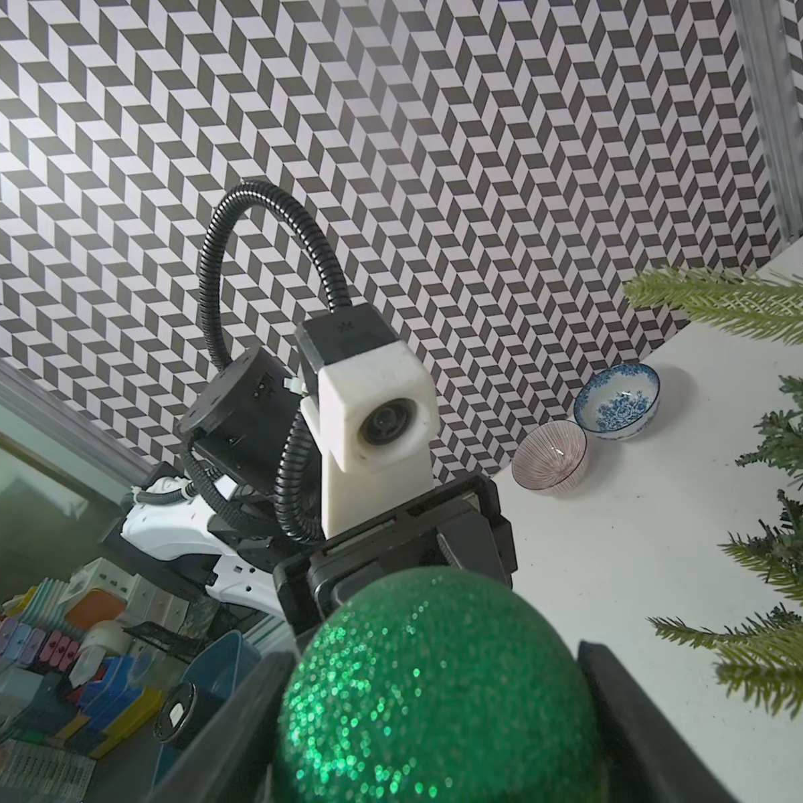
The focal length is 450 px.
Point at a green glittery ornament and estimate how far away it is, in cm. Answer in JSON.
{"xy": [436, 700], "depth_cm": 6.6}
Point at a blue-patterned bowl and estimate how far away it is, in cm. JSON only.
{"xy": [614, 408], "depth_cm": 67.2}
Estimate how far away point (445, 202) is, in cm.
60.2
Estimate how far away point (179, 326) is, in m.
0.608
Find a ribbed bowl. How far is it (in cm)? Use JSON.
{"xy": [552, 456], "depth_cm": 68.0}
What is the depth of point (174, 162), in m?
0.525
